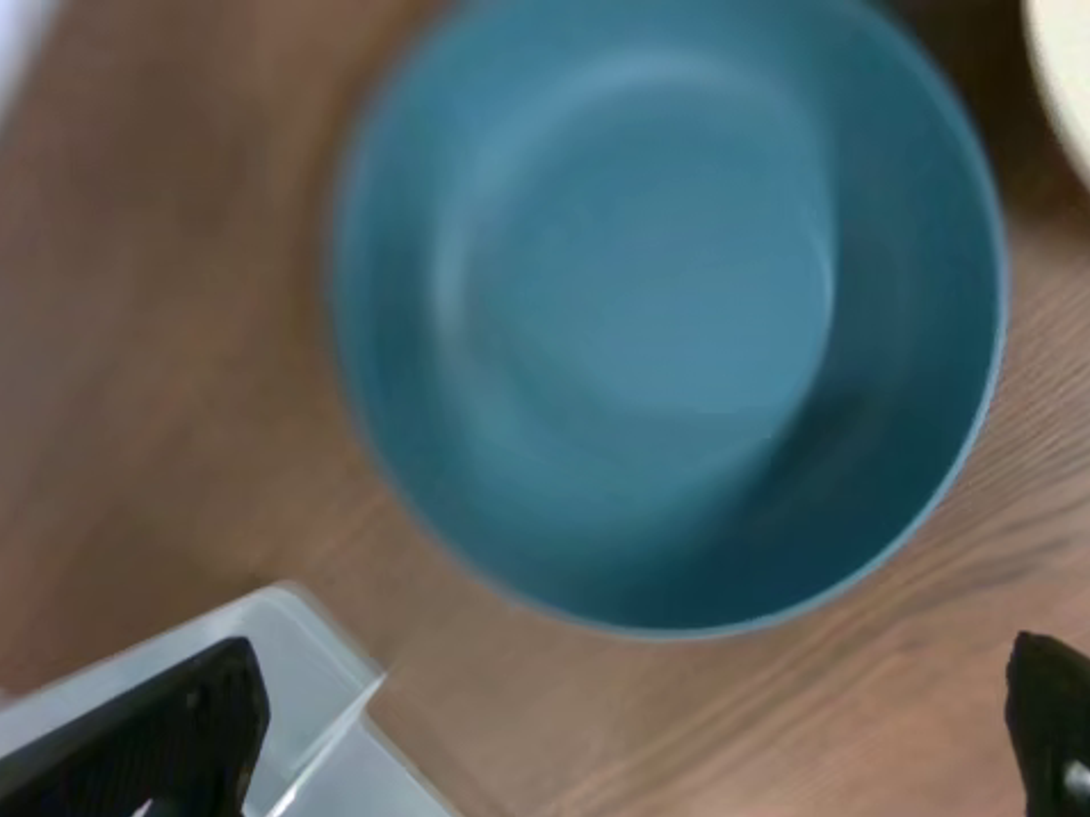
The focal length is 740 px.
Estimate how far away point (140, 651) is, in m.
0.36
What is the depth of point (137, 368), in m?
0.33
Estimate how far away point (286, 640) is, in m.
0.33
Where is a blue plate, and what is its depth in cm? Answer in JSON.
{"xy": [666, 277], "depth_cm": 25.9}
